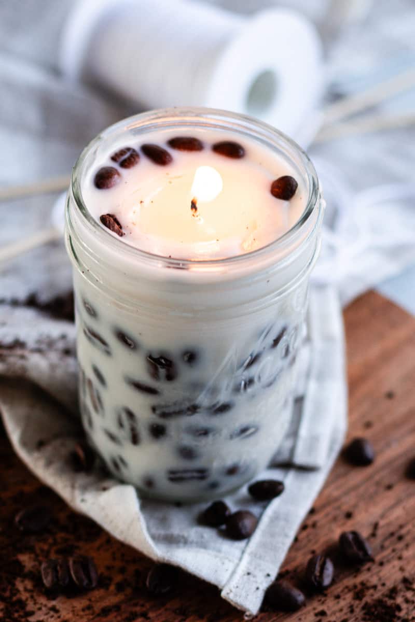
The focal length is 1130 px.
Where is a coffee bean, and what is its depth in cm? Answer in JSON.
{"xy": [265, 489], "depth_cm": 35.3}
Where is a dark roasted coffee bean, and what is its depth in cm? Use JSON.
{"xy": [187, 475], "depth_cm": 34.3}
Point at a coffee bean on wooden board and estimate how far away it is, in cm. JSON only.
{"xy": [284, 596], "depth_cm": 32.5}
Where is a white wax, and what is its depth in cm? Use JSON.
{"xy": [213, 192], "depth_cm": 31.1}
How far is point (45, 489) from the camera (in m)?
0.358
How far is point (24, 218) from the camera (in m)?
0.451
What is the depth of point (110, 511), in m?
0.339
